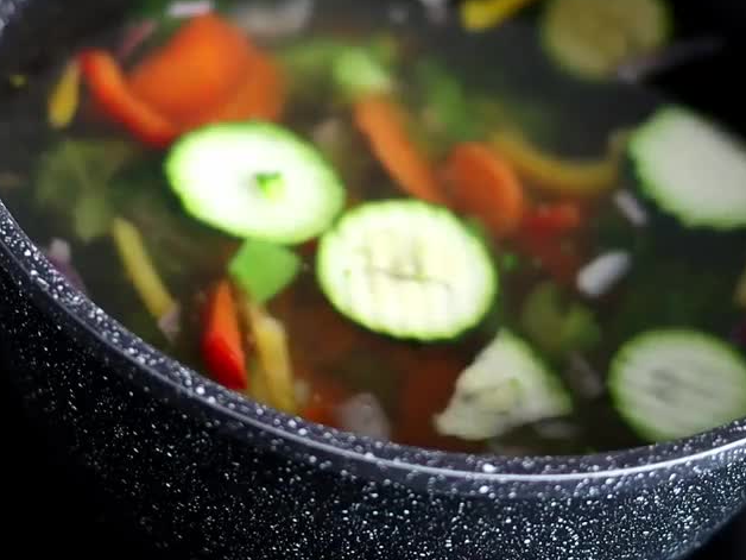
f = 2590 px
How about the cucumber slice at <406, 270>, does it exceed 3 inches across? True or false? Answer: false
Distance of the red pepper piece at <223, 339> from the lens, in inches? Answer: ~24.3 inches
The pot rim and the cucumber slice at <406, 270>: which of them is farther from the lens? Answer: the cucumber slice
